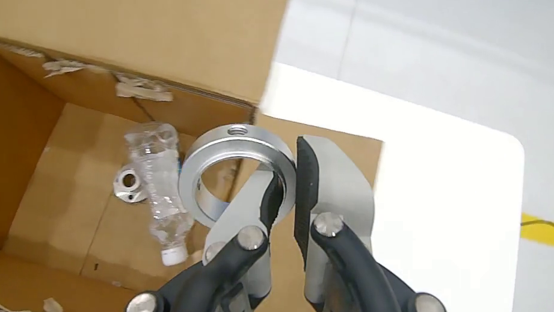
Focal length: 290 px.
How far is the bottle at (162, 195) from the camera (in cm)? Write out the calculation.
Actual size ≈ 18.6 cm
Endpoints: (149, 124), (176, 263)
Size in pixels = √((176 - 149)² + (263 - 124)²) = 142 px
Depth = focal length · actual size / size in pixels = 290 · 18.6 / 142 = 38.0 cm
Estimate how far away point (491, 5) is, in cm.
136.8
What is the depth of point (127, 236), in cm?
39.3
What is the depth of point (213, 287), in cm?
7.2
